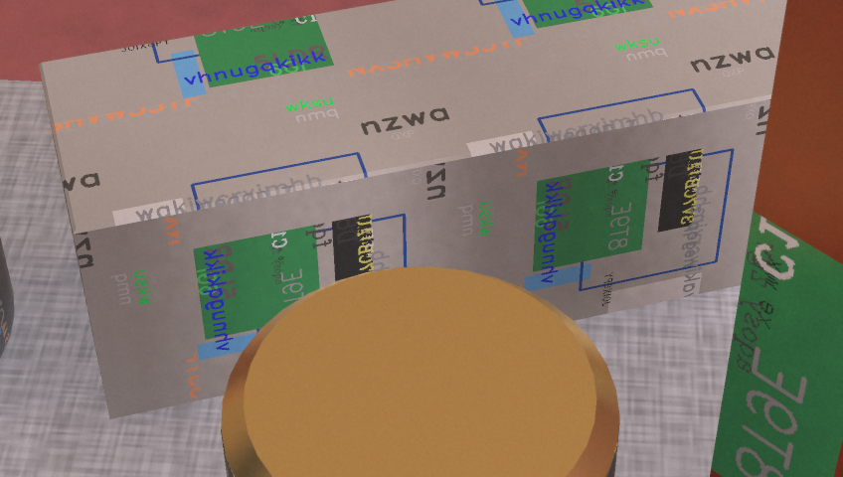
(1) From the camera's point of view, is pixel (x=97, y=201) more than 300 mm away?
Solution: Yes
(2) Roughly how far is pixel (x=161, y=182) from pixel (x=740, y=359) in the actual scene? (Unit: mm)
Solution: About 159 mm
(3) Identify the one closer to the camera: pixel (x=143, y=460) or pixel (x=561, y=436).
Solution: Pixel (x=561, y=436)
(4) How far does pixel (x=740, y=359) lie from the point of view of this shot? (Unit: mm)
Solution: About 322 mm
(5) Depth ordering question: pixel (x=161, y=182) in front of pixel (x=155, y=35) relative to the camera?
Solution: Yes
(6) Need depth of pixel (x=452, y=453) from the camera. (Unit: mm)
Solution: About 294 mm
